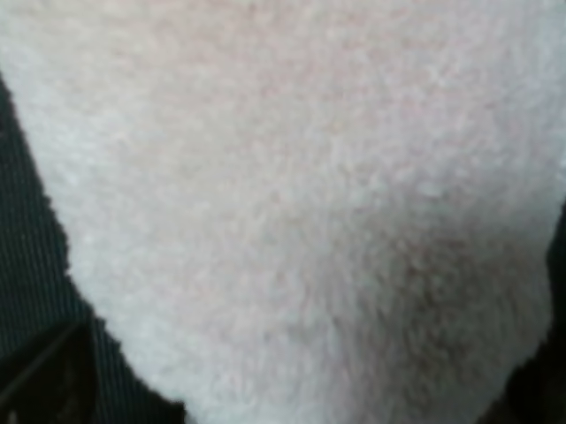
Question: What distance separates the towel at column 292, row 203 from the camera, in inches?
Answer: Its depth is about 2.4 in.

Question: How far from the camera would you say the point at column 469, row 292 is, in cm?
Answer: Depth: 6.8 cm.

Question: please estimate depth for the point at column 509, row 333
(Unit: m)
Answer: 0.075 m or so.

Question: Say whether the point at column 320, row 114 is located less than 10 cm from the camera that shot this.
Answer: Yes

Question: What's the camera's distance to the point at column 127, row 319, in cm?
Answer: Roughly 7.3 cm.

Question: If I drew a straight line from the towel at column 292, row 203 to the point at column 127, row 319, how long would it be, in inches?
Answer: That's roughly 1.2 in.

